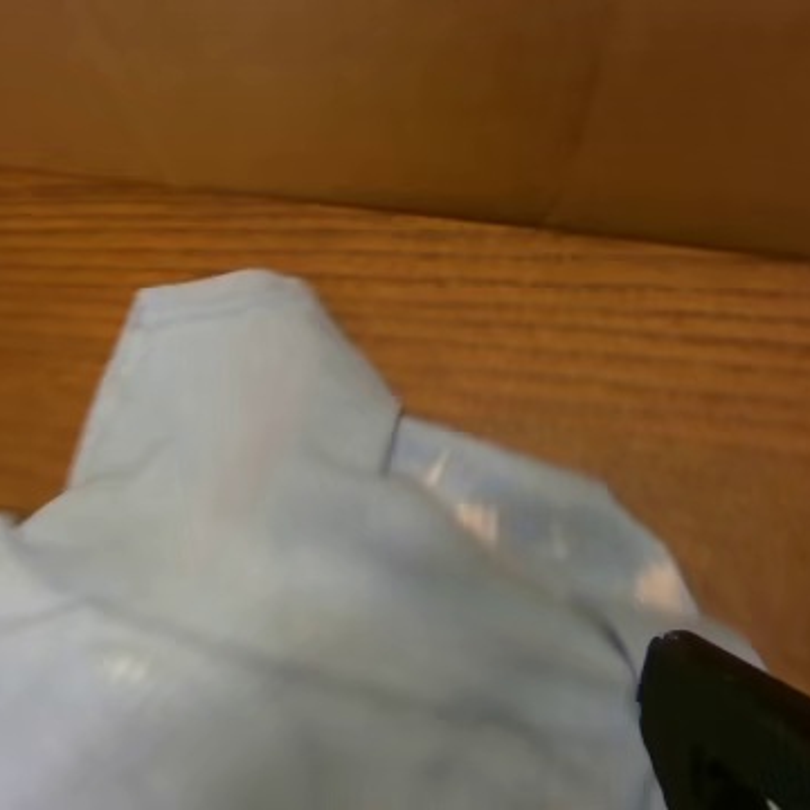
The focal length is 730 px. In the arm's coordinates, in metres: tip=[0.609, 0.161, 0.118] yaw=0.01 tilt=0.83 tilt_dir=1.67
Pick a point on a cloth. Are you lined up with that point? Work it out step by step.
Cloth: pixel (322, 608)
Spot straight below the gripper: (355, 688)
Error right in the picture ~ -0.010 m
Error up in the picture ~ 0.022 m
Picture right, in the arm's axes = (cos(yaw), sin(yaw)) = (cos(0.01), sin(0.01)) = (1.000, 0.010)
Picture up, in the arm's axes = (-sin(yaw), cos(yaw)) = (-0.010, 1.000)
Move = error right * picture right + error up * picture up = -0.010 * (1.000, 0.010) + 0.022 * (-0.010, 1.000) = (-0.010, 0.022) m
Goal = tip + move = (0.609, 0.161) + (-0.010, 0.022) = (0.599, 0.183) m
Length of the move = sqrt((-0.010)**2 + 0.022**2) = 0.024 m
Lined up (within 0.02 m)? 0.024 >= 0.02, so no
